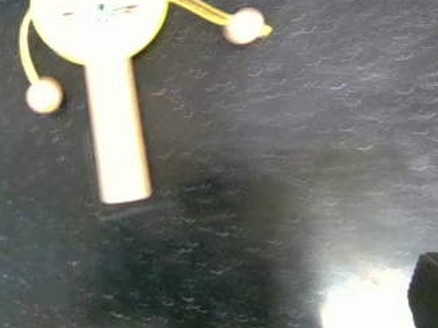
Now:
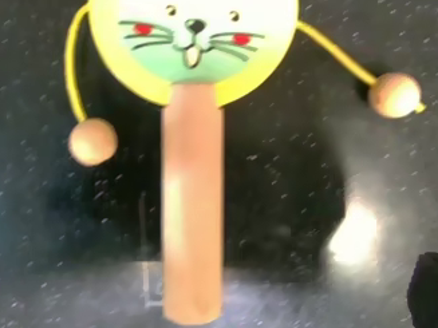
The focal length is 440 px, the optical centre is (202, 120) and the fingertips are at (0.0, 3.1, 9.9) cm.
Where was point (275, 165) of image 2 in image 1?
[177, 96]
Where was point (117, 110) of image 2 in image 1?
[61, 75]
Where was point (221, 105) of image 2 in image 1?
[128, 58]
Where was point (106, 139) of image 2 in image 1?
[54, 92]
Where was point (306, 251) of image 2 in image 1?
[215, 154]
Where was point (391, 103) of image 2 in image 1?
[242, 30]
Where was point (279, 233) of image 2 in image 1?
[192, 144]
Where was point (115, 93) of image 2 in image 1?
[58, 65]
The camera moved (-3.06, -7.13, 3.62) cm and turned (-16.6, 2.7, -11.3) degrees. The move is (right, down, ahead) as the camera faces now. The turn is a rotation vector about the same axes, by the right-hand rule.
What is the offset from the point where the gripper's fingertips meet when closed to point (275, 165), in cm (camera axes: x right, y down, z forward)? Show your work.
Match in image 1: (177, 96)
Lens distortion: small
With the camera's turn undone = (177, 96) rotated by (16.6, -2.7, 11.3) degrees = (173, -44)
Disparity in y = -44 - 165 = -209 px
Pixels from centre = -44 - 120 = -164 px
Depth = (focal length * move down - pixels from centre * move ahead) / disparity = (440 * (-7.13) - (-164) * 3.62) / (-209) = (-3137.2 - (-593.68)) / (-209) = -2543.52 / (-209) = 12.2 cm
Right of the camera = (x - centre x) * depth / focal length = (275 - 202) * 12.2 / 440 = 2.0 cm
Down from the camera = (y - centre y) * depth / focal length = (165 - 120) * 12.2 / 440 = 1.2 cm
From the fingertips = (right, down, depth) - fingertips = (2.0, 1.2, 12.2) - (0.0, 3.1, 9.9) = (2.0, -1.9, 2.3) cm
Would the fingertips close on that exact spot? no
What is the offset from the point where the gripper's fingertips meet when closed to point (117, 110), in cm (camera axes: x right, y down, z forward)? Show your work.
Match in image 1: (61, 75)
Lens distortion: small
With the camera's turn undone = (61, 75) rotated by (16.6, -2.7, 11.3) degrees = (51, -96)
Disparity in y = -96 - 110 = -206 px
Pixels from centre = -96 - 120 = -216 px
Depth = (focal length * move down - pixels from centre * move ahead) / disparity = (440 * (-7.13) - (-216) * 3.62) / (-206) = (-3137.2 - (-781.92)) / (-206) = -2355.28 / (-206) = 11.4 cm
Right of the camera = (x - centre x) * depth / focal length = (117 - 202) * 11.4 / 440 = -2.2 cm
Down from the camera = (y - centre y) * depth / focal length = (110 - 120) * 11.4 / 440 = -0.3 cm
From the fingertips = (right, down, depth) - fingertips = (-2.2, -0.3, 11.4) - (0.0, 3.1, 9.9) = (-2.2, -3.4, 1.5) cm
Would the fingertips close on that exact spot? no
